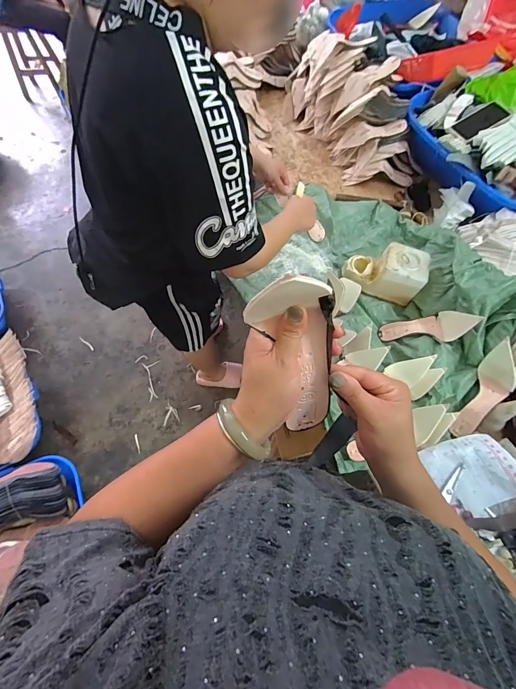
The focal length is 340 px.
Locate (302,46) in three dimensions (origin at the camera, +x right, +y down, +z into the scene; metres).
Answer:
(0.191, -1.294, 1.462)

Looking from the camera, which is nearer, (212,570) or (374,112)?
(212,570)

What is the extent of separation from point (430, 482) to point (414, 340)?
22.30 inches

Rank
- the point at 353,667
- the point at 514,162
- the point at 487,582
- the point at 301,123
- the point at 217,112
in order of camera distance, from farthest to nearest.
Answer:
the point at 301,123
the point at 514,162
the point at 217,112
the point at 487,582
the point at 353,667

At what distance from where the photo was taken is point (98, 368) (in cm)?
163.3

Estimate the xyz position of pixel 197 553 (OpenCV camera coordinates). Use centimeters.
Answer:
(-4.0, 13.6, 21.9)

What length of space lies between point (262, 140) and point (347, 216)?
507mm

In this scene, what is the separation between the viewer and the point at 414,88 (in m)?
1.141

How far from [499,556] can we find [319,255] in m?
0.825

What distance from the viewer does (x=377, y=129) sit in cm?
109.8

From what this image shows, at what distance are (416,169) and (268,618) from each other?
4.481 feet

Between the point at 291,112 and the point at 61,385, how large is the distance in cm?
156.2

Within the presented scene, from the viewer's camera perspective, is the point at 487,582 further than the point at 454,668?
Yes

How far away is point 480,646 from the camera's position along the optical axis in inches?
7.92

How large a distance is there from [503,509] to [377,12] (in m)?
1.874

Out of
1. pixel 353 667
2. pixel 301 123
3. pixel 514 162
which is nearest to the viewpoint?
pixel 353 667

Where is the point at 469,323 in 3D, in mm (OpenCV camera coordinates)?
(492, -48, 783)

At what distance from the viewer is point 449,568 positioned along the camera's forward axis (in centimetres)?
24.2

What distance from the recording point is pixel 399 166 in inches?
45.91

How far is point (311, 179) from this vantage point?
1.197m

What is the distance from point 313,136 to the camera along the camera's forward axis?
1.294 metres

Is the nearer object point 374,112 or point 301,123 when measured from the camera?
point 374,112

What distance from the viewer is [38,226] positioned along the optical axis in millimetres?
2053
